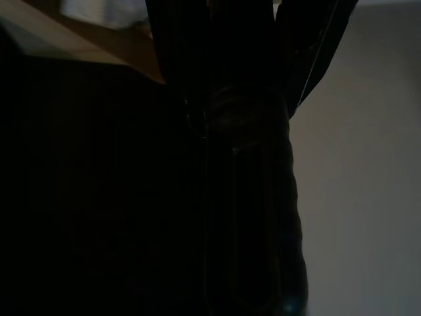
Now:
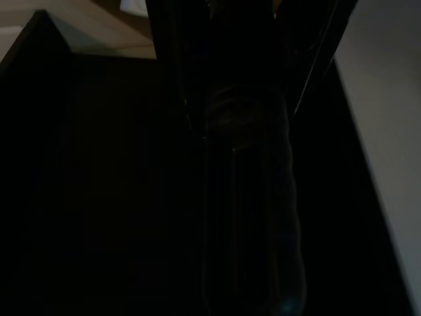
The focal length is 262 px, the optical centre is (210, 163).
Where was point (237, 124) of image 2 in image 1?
on the gripper
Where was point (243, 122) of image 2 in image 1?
on the gripper
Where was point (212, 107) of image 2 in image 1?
on the gripper
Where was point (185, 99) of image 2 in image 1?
on the gripper
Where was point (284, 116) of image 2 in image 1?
on the gripper
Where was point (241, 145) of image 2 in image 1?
on the gripper
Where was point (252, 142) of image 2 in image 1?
on the gripper
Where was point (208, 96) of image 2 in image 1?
on the gripper
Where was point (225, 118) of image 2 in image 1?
on the gripper
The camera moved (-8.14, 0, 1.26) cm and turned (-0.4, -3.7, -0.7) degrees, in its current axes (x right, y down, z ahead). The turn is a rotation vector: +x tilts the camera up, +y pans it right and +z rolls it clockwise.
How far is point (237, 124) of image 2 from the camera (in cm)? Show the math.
In image 1: it moves with the camera, so can't triangulate
Estimated depth ≈ 5.8 cm
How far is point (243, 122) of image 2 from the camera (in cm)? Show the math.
In image 1: it moves with the camera, so can't triangulate
Estimated depth ≈ 5.8 cm
